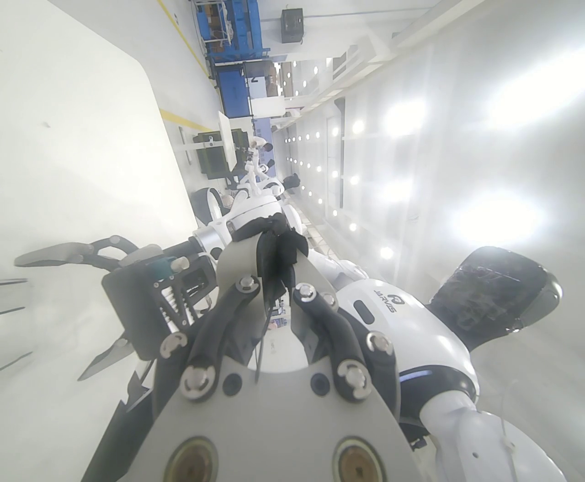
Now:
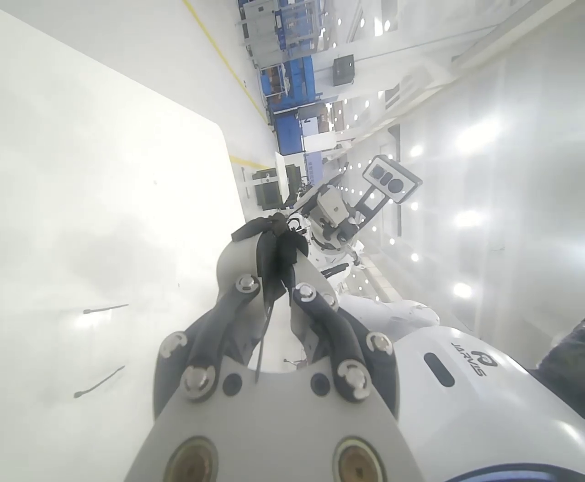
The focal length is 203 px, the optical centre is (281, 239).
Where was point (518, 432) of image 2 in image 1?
[413, 348]
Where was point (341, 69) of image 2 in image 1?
[289, 24]
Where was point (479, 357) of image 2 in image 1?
[392, 298]
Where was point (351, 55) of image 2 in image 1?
[300, 9]
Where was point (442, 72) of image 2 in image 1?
[383, 47]
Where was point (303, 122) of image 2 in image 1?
[250, 81]
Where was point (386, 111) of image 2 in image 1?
[334, 81]
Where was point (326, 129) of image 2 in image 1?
[275, 93]
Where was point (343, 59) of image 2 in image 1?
[291, 11]
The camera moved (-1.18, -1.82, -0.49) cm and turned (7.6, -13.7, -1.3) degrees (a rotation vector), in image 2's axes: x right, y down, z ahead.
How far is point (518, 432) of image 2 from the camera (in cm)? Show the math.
Same point in image 1: (413, 348)
Lens distortion: small
With the camera's turn undone = (413, 348) rotated by (-7.6, 13.7, 1.3) degrees = (513, 423)
Shift in y = 423 - 432 = -9 px, too small to triangulate
Estimated depth: about 29.1 cm
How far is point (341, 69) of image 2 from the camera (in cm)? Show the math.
Same point in image 1: (289, 24)
Lens distortion: small
With the camera's turn undone = (289, 24) rotated by (-7.6, 13.7, 1.3) degrees = (339, 68)
Shift in x = 339 - 341 = -2 px, too small to triangulate
Estimated depth: about 473.7 cm
